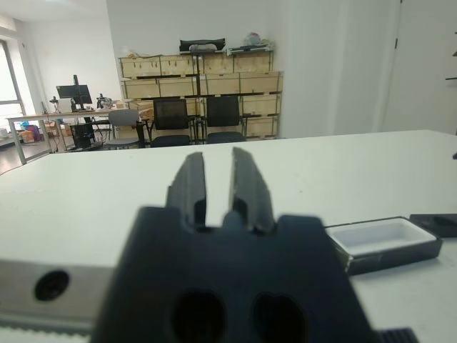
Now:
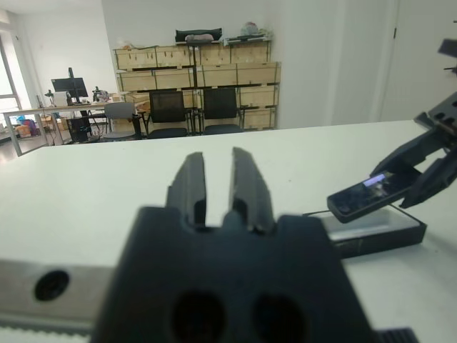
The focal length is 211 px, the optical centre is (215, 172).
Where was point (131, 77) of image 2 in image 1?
[135, 85]
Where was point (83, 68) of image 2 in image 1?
[89, 75]
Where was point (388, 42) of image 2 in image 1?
[390, 52]
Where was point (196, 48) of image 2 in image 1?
[200, 57]
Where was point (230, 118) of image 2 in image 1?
[232, 126]
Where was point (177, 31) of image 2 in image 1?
[181, 41]
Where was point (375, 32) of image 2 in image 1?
[376, 43]
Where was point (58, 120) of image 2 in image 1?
[62, 126]
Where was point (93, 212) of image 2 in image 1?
[104, 222]
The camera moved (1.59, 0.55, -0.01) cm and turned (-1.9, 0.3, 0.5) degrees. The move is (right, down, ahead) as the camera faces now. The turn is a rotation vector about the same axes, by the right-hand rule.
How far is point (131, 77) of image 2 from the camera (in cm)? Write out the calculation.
Match in image 1: (135, 85)
Lens distortion: small
With the camera's turn undone = (135, 85) rotated by (1.9, -0.3, -0.5) degrees = (132, 77)
Parallax in x = 132 - 131 = 1 px, too small to triangulate
Depth ≈ 272.6 cm
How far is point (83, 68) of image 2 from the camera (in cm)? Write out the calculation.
Match in image 1: (89, 75)
Lens distortion: small
With the camera's turn undone = (89, 75) rotated by (1.9, -0.3, -0.5) degrees = (85, 67)
Parallax in x = 85 - 83 = 2 px, too small to triangulate
Depth ≈ 371.4 cm
